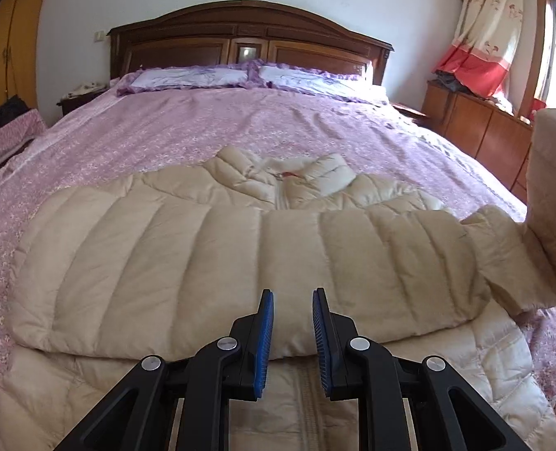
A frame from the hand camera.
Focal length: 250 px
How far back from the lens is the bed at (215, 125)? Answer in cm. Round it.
Somewhere near 53 cm.
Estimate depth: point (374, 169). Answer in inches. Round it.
The depth is 16 in.
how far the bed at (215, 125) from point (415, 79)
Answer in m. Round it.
Just about 2.05 m.
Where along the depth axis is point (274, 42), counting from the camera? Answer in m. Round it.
1.38 m.
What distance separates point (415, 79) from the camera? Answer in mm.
1671 mm from the camera.
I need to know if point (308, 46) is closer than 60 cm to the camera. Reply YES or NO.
NO
